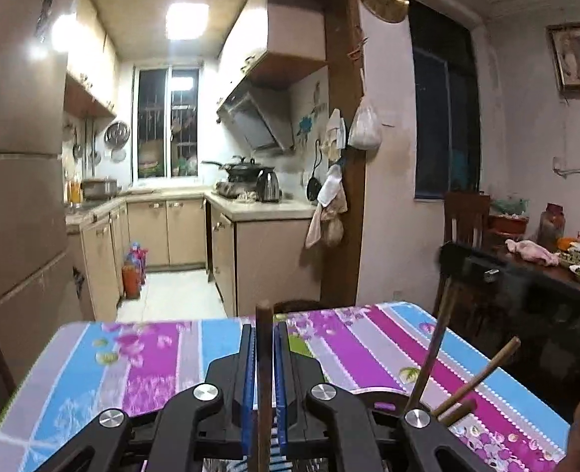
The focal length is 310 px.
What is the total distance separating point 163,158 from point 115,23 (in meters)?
1.625

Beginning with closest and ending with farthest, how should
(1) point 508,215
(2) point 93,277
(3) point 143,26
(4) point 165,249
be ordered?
(2) point 93,277, (1) point 508,215, (3) point 143,26, (4) point 165,249

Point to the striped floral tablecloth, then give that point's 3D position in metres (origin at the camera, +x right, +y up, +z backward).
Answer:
[164,361], at (-0.193, -0.195, -0.422)

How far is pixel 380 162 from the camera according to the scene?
146.3 centimetres

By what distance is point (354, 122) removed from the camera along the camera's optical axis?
1356 millimetres

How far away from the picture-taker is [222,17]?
6.721 ft

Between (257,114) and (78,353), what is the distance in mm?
2143

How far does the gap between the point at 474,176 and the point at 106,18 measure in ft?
10.066

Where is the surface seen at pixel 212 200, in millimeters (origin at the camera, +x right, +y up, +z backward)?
(-579, 272, -2246)

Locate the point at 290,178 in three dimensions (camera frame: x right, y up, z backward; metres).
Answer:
(0.003, 0.439, -2.313)

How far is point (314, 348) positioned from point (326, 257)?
4.158 ft

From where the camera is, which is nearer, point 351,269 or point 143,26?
point 351,269

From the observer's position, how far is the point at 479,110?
6.144ft

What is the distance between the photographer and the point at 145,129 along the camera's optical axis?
297.6cm

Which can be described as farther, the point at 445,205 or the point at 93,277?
the point at 445,205

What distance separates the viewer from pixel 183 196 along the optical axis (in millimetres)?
2762

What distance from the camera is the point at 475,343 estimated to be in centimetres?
164.8

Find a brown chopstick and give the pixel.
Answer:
[263, 391]

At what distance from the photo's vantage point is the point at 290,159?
2.292 m
